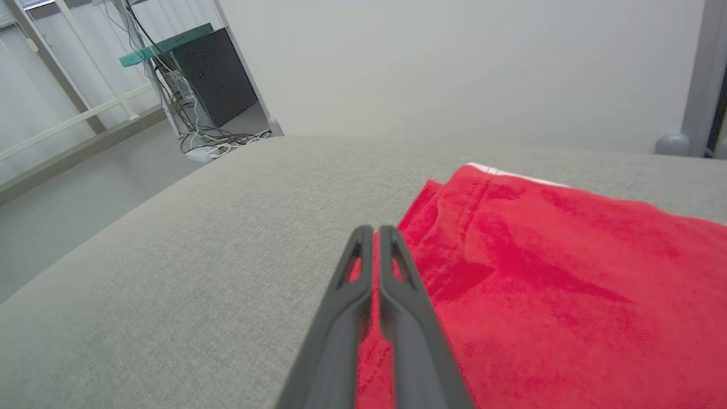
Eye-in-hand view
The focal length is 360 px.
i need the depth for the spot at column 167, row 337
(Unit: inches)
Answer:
9.6 inches.
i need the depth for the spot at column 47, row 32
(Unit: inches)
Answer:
88.8 inches.
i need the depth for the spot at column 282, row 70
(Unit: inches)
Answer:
36.6 inches.
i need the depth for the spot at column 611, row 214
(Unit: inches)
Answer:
5.7 inches.
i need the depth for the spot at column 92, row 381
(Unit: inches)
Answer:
9.3 inches.
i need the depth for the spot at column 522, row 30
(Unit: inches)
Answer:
20.3 inches.
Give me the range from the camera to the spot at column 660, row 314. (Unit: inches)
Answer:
4.3 inches.
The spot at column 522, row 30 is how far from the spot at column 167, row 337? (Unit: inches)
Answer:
22.6 inches.
